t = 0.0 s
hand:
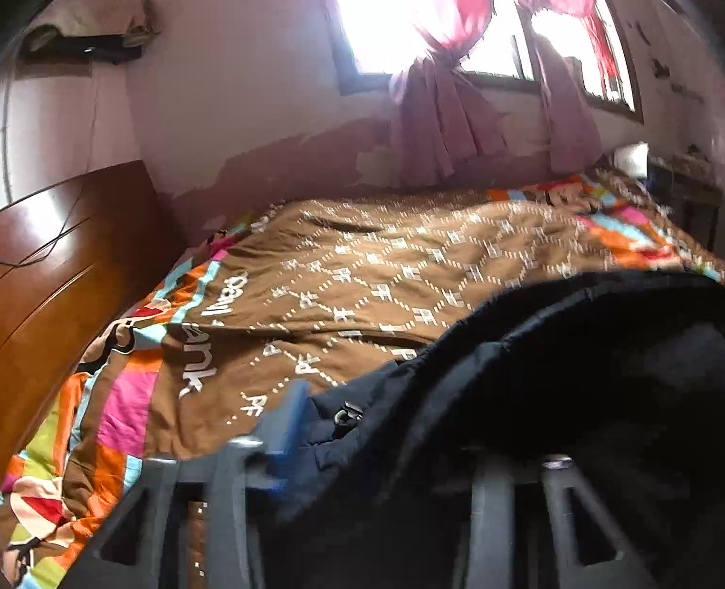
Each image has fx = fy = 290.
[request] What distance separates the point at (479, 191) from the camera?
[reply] 95.0 cm
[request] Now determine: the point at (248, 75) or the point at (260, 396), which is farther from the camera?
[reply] The point at (248, 75)
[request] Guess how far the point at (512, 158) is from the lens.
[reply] 104.4 cm
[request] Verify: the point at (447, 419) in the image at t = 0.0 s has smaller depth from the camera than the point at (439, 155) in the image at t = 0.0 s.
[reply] Yep
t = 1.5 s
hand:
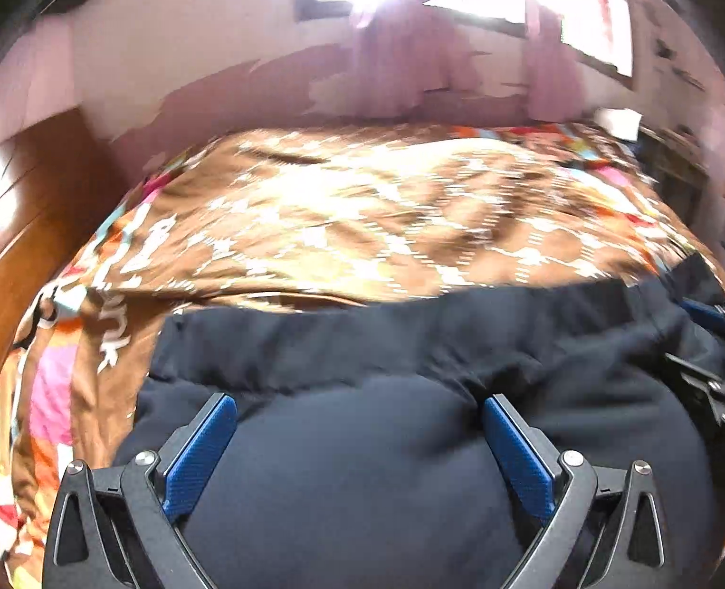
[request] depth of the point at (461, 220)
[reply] 36.6 cm
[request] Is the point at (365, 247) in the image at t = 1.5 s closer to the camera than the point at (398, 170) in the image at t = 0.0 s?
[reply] Yep
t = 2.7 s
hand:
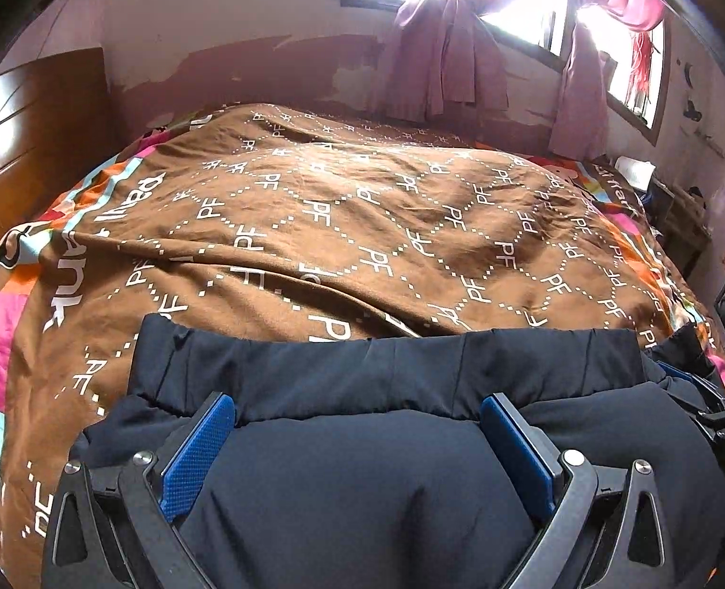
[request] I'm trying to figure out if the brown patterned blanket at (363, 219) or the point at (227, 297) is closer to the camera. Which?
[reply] The point at (227, 297)
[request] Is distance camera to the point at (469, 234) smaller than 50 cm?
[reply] Yep
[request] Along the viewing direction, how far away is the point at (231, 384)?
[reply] 12.4 cm
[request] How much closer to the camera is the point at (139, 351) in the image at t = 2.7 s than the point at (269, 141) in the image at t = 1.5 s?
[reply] 53.4 cm
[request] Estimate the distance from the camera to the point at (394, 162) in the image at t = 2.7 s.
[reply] 37.1 cm
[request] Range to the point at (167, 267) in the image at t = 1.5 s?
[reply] 33.4 cm
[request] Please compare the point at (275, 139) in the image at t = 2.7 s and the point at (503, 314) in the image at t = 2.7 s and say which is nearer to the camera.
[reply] The point at (503, 314) in the image at t = 2.7 s
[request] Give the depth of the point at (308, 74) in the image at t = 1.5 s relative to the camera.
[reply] 79.5 cm
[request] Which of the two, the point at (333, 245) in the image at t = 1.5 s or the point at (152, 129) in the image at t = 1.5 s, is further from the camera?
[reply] The point at (152, 129) in the image at t = 1.5 s
